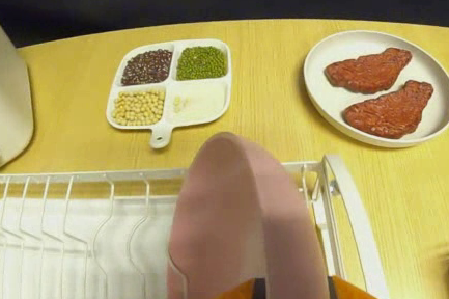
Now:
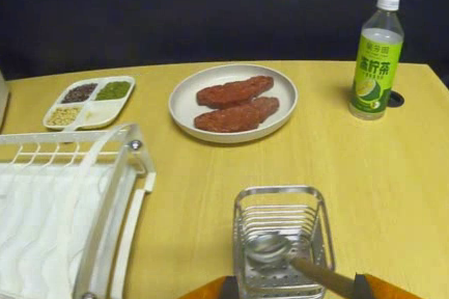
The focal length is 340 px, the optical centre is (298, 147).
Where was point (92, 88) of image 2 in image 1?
[166, 59]
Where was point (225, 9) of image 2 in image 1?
out of view
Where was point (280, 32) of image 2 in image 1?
out of view
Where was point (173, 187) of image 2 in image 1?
hidden
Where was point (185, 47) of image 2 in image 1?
out of view
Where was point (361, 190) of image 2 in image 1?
out of view
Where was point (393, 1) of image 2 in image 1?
out of view
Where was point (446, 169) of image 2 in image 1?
out of view
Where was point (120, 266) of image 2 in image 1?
out of view
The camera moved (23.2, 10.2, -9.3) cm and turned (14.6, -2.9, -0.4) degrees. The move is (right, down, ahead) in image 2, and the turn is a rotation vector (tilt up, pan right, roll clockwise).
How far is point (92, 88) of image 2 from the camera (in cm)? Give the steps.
Match in image 1: (166, 59)
Lens distortion: too large to triangulate
Depth: about 54.9 cm
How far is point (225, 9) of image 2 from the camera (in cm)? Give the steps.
Match in image 1: out of view, so can't triangulate
Depth: about 65.0 cm
